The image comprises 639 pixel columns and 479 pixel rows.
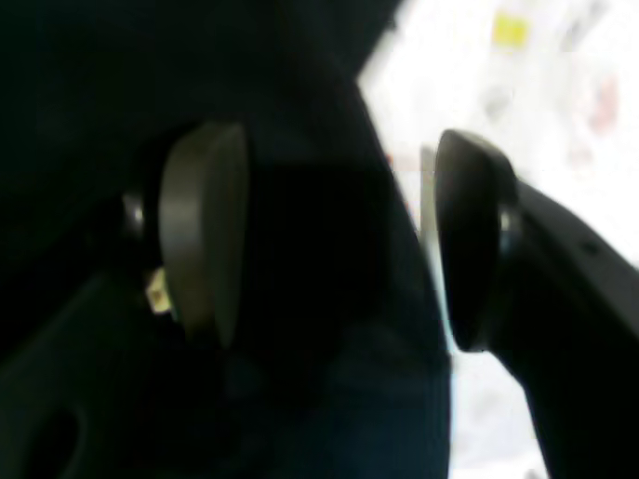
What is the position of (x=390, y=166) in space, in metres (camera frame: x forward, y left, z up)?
(0.120, -0.017, 0.017)

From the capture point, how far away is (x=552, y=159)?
5.17 inches

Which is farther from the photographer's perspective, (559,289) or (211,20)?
(211,20)

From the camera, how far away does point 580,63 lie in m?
0.13

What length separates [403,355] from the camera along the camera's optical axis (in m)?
0.13

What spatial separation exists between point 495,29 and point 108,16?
0.303ft

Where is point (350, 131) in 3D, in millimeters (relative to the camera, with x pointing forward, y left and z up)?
(117, -7, 25)

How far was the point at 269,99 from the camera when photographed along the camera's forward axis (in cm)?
11.7

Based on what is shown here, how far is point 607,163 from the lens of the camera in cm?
13.1

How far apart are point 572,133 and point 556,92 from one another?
0.01m

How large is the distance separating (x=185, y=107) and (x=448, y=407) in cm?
10.2

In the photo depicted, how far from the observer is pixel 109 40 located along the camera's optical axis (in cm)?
11.5

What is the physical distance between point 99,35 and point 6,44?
21 millimetres

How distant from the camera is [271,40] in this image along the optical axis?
0.11 metres

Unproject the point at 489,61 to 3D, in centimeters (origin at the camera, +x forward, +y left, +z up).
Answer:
(12.6, -4.3, 4.5)

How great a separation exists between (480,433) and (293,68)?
0.11 meters

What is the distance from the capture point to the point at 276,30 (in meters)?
0.11

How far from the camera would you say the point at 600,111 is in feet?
0.42

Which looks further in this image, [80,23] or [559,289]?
[80,23]

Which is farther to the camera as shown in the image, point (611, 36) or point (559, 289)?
point (611, 36)

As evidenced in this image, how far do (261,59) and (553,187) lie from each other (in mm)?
82
